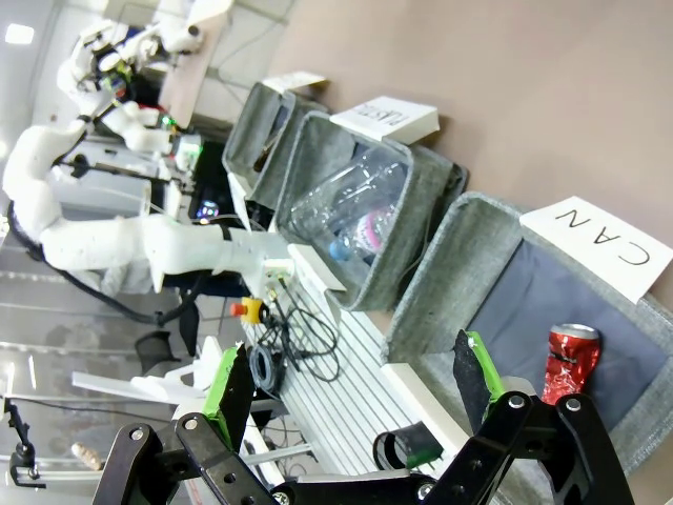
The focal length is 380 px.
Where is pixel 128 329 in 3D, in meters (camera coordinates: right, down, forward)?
(-2.243, 0.741, 3.558)

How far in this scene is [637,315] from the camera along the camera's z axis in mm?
275

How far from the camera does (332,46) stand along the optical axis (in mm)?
746

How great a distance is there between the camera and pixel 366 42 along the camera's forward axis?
65.5 centimetres

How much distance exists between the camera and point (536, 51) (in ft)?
1.264

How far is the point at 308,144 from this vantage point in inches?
24.78

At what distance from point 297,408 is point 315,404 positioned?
0.287 feet

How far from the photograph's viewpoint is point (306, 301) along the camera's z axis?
938 millimetres

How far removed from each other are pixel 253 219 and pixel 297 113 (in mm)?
263

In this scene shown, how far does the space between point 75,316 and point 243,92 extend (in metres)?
2.981

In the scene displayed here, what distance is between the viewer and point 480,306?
1.409 feet

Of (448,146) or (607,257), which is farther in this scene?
(448,146)

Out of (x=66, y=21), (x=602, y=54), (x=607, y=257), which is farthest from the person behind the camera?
(x=66, y=21)

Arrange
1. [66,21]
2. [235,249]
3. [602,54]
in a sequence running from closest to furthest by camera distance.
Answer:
[602,54] < [235,249] < [66,21]

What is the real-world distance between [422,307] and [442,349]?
0.071 meters

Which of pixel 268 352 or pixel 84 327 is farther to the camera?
pixel 84 327

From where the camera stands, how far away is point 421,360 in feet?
1.487

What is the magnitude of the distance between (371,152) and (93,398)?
350.1 centimetres

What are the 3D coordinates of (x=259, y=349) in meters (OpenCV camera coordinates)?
(-0.240, 0.264, 1.079)

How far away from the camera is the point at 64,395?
8.585ft

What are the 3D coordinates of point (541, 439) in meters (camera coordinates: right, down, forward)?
(0.057, 0.051, 0.090)

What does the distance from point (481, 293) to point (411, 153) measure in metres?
0.179

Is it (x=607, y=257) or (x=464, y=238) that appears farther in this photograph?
(x=464, y=238)
